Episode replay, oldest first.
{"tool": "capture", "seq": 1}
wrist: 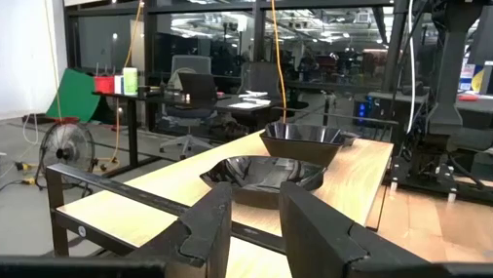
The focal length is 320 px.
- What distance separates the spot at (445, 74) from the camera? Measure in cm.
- 65 cm
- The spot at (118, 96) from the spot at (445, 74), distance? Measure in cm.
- 236 cm
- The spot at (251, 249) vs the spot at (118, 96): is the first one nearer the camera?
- Yes
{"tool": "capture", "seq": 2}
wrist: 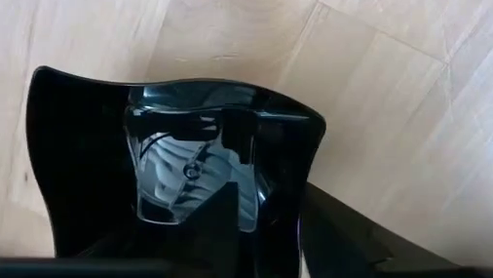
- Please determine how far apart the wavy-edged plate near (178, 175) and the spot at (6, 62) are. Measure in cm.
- 9 cm
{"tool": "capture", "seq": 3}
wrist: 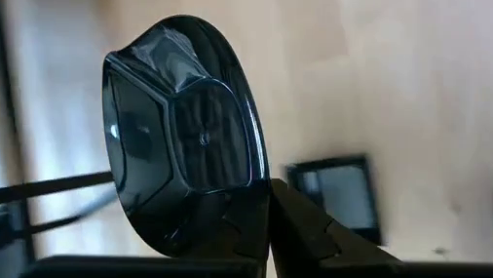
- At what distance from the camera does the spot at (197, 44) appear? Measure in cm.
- 12 cm
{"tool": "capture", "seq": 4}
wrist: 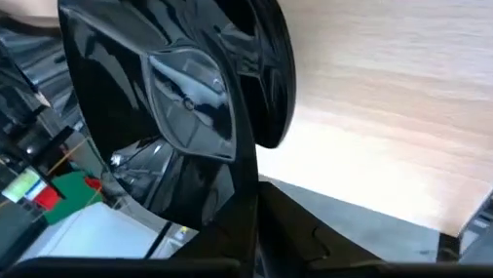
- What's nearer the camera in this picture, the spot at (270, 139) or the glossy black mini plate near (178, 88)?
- The glossy black mini plate near (178, 88)
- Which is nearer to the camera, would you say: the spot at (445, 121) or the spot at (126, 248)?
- The spot at (445, 121)
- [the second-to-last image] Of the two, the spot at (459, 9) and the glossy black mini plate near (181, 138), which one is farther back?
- The spot at (459, 9)
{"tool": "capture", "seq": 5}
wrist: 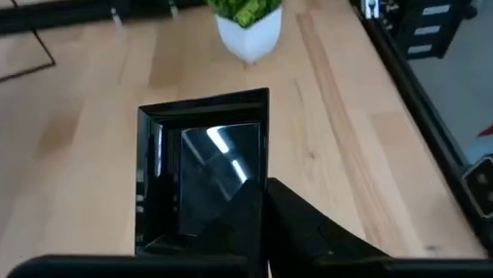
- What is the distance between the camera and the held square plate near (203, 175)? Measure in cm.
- 13 cm
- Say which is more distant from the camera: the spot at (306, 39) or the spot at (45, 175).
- The spot at (306, 39)
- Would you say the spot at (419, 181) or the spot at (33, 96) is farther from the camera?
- The spot at (33, 96)
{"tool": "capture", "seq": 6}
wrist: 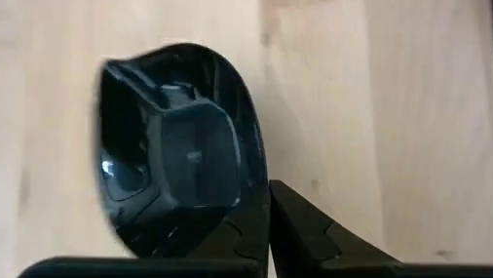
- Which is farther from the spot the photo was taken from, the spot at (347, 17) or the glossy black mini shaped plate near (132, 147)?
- The spot at (347, 17)
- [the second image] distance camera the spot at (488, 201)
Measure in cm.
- 12 cm
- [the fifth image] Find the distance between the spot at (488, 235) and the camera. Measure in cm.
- 29 cm
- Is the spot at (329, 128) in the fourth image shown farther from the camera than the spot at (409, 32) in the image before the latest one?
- No
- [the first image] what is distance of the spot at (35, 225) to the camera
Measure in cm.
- 198 cm
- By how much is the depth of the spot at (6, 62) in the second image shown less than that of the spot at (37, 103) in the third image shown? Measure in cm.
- 33 cm
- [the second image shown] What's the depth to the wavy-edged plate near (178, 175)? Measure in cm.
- 11 cm
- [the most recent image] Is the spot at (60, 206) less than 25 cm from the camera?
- Yes
